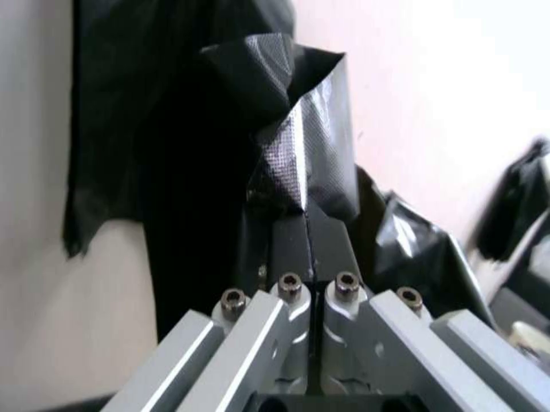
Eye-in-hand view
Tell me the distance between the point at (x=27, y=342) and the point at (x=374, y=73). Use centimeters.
68.7 centimeters
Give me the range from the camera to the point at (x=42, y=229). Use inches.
15.5 inches
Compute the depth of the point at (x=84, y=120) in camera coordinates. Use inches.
10.9 inches
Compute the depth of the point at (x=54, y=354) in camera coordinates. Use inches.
18.8 inches
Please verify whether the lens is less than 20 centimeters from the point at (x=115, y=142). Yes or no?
no
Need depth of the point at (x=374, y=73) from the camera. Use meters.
0.524 meters
